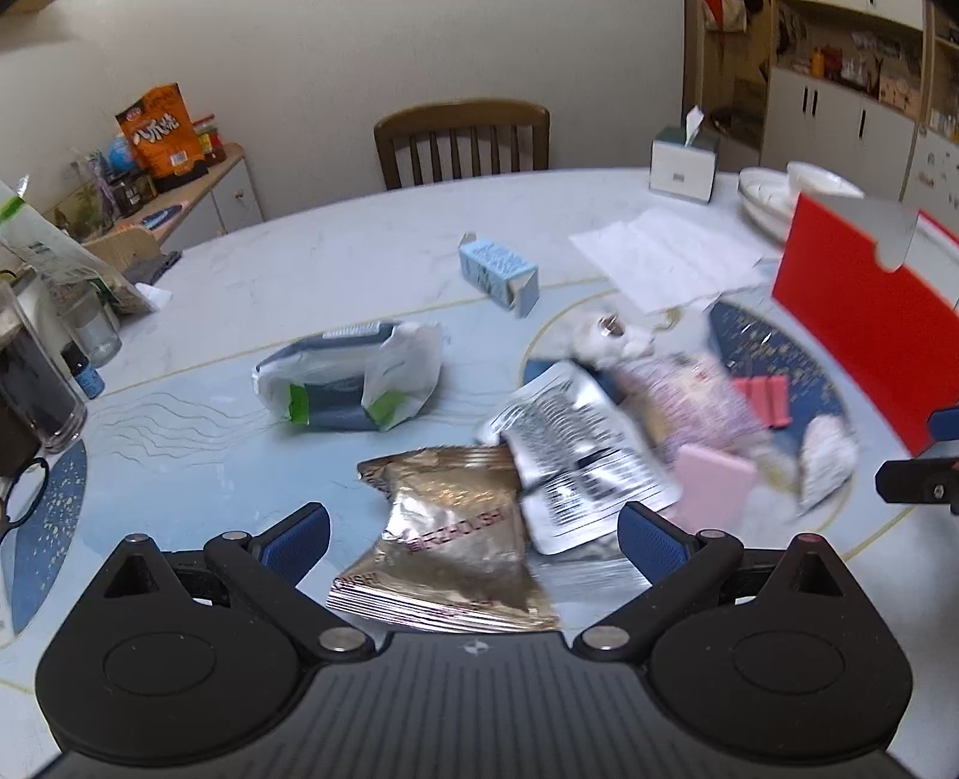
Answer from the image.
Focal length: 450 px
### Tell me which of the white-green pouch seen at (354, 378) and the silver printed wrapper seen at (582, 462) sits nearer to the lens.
the silver printed wrapper

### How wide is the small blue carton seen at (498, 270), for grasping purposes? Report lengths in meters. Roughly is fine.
0.04m

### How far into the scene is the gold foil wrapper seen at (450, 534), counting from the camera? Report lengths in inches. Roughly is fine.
7in

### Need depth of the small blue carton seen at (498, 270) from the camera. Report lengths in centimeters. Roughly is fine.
34cm

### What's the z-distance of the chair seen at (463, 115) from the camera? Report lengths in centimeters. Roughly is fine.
99cm

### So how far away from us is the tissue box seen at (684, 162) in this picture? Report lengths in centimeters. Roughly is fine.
47cm

